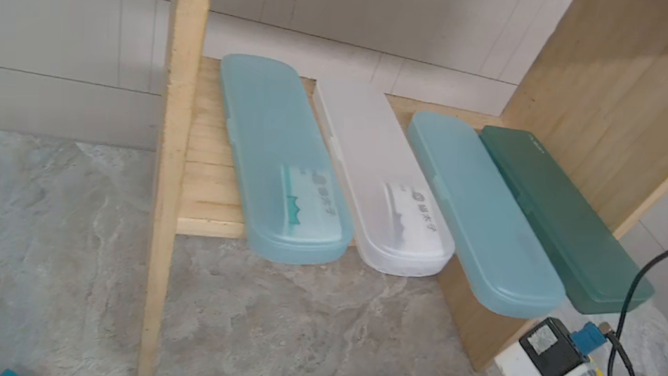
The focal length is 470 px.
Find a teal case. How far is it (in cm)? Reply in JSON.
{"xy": [299, 225], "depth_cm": 30.4}
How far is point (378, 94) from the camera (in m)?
0.452
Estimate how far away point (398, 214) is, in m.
0.342
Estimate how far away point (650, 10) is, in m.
0.396
